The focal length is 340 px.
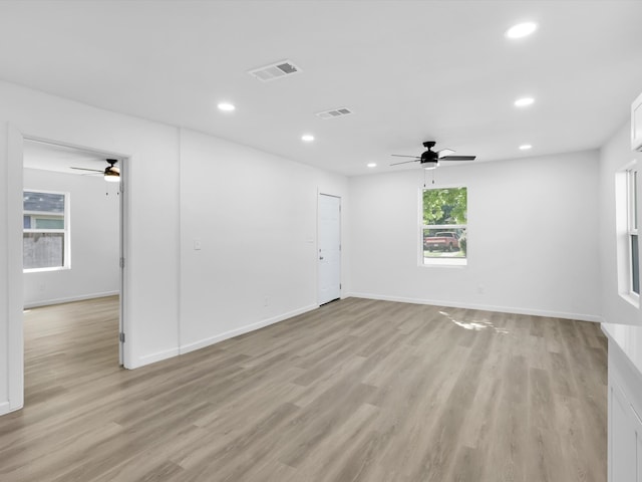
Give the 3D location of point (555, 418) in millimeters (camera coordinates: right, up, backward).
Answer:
(1775, -1341, -2607)

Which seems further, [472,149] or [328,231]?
[328,231]

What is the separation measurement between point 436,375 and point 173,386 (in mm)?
2534

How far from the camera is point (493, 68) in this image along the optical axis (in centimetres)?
261

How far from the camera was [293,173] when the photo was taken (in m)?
5.89

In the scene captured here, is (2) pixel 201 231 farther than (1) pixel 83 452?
Yes

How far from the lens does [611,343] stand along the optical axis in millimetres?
1351

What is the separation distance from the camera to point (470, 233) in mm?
6332

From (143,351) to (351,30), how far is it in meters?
3.62

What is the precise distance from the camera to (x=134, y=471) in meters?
2.03

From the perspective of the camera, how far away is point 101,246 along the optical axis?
7.79 metres

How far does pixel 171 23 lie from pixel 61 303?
7.16 meters

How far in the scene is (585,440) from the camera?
7.61 feet

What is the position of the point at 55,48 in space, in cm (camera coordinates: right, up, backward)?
(-177, 128, -229)

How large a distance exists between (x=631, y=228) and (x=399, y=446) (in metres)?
4.06

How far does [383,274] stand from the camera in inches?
285

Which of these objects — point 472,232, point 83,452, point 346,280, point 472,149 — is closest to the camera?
point 83,452

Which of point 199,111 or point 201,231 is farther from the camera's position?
point 201,231

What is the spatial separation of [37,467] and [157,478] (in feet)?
2.56

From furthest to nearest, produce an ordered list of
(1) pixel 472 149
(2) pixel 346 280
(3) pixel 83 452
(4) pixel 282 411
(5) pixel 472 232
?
1. (2) pixel 346 280
2. (5) pixel 472 232
3. (1) pixel 472 149
4. (4) pixel 282 411
5. (3) pixel 83 452

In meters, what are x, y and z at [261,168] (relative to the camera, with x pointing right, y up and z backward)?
(-0.90, 1.10, -5.20)

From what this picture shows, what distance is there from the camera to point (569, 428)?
2469mm

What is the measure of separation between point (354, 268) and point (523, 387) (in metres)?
4.65
